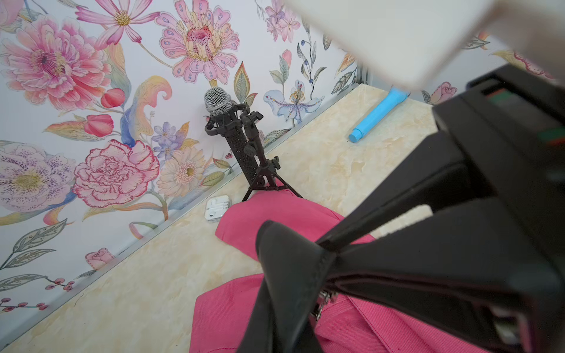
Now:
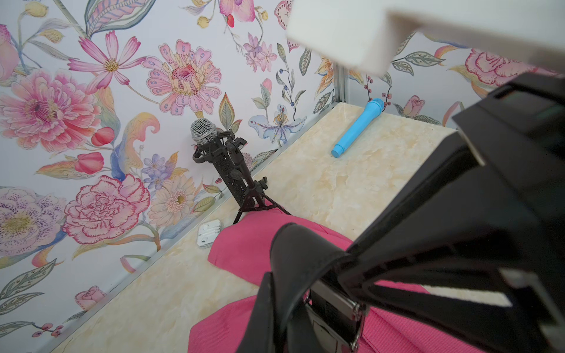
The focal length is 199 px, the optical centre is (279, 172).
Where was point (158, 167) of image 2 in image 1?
[168, 136]
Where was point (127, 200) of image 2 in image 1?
[137, 168]
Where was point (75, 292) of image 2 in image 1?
[85, 252]
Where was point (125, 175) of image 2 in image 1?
[135, 141]
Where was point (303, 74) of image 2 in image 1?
[325, 48]
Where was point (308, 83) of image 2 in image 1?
[330, 59]
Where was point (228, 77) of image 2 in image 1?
[246, 44]
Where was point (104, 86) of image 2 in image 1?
[114, 42]
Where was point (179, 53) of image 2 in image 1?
[195, 11]
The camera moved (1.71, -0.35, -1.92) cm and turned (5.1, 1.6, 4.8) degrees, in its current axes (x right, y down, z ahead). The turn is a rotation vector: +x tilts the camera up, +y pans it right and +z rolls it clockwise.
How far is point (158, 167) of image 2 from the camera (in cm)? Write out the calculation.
Match in image 1: (168, 136)
Lens distortion: small
With the camera's turn undone = (168, 136) rotated by (-5.1, -1.6, -4.8) degrees = (160, 163)
Disparity in y = 163 − 167 = -4 px, too small to triangulate
Depth by eye ≈ 44.5 cm
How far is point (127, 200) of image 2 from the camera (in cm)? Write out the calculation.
Match in image 1: (137, 168)
Lens distortion: small
With the camera's turn undone = (137, 168) rotated by (-5.1, -1.6, -4.8) degrees = (129, 198)
Disparity in x = 129 − 127 = 2 px, too small to triangulate
Depth by eye ≈ 42.8 cm
